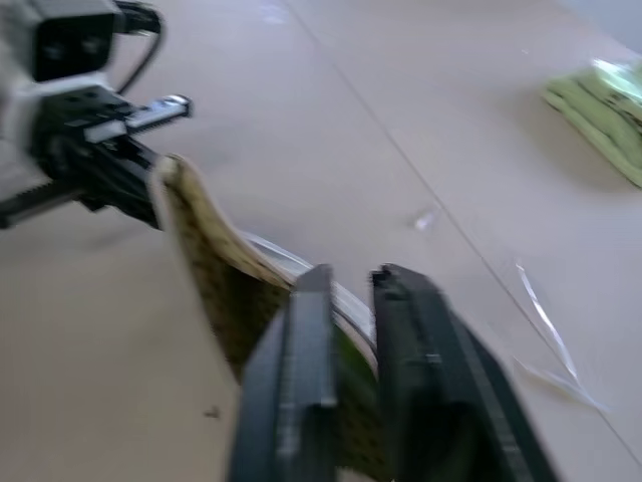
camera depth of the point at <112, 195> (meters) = 0.199
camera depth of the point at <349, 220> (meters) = 0.298
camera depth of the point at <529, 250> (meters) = 0.299
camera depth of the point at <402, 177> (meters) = 0.333
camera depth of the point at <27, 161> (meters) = 0.201
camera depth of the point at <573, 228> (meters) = 0.319
